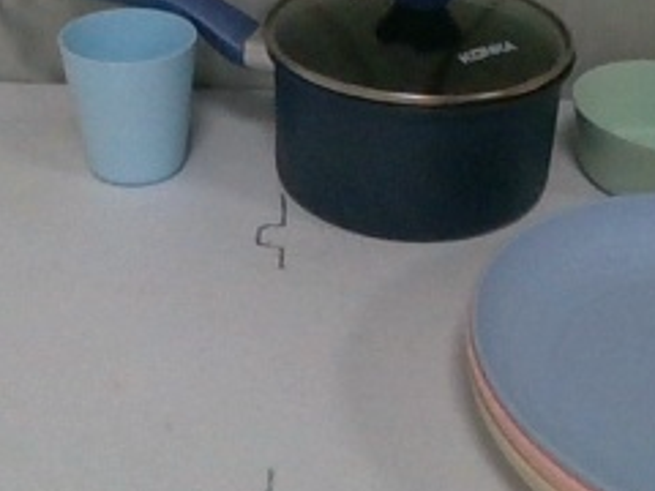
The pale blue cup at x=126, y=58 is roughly 6 cm across.
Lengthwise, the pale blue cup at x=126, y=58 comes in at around 10 cm.
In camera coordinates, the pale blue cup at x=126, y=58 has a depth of 63 cm.
